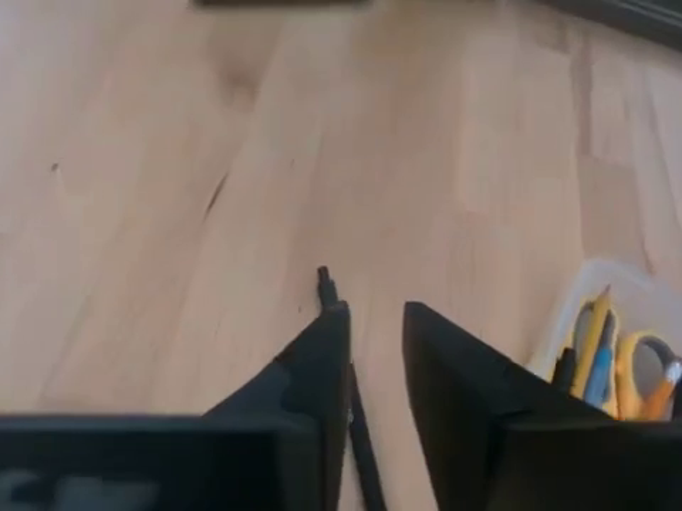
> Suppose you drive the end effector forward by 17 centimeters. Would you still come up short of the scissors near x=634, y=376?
No
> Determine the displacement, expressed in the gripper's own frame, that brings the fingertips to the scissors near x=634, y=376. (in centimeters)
Go 16.3 centimeters to the right, 10.1 centimeters down and 12.2 centimeters forward.
